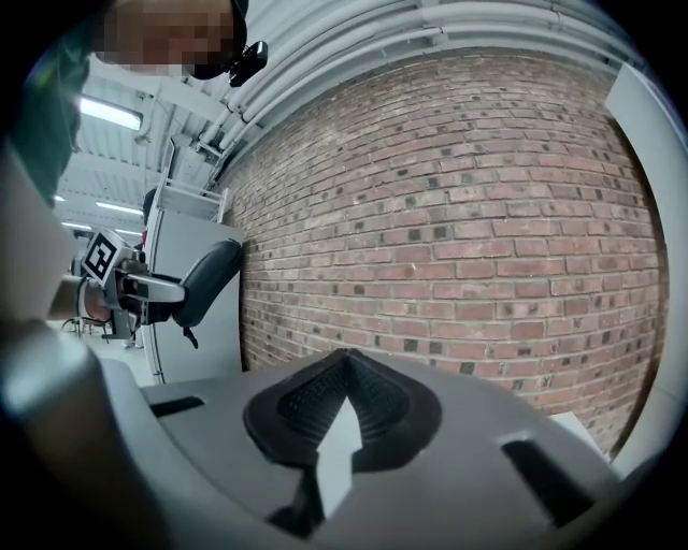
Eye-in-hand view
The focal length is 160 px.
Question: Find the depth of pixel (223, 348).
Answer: 0.804 m.

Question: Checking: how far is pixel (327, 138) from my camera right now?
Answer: 0.724 m.

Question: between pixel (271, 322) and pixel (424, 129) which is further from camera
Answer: Pixel (271, 322).

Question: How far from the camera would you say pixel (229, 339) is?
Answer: 0.845 m.

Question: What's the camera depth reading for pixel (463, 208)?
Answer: 0.412 m.

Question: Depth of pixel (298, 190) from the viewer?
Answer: 0.791 m.

